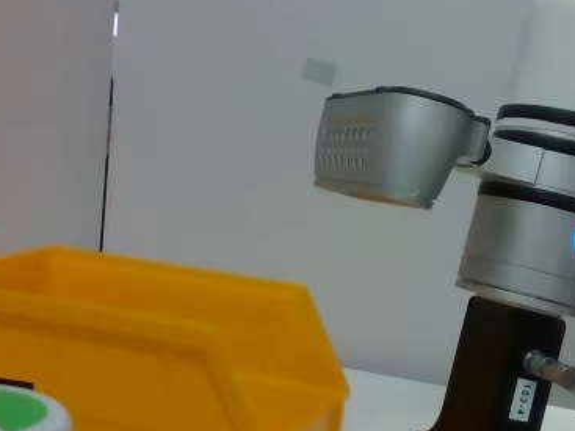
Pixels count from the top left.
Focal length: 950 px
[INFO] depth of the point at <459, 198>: 847mm
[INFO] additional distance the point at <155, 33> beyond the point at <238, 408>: 444mm
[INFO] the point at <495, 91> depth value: 831mm
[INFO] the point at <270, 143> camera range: 885mm
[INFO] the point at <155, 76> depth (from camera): 904mm
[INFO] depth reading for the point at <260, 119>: 885mm
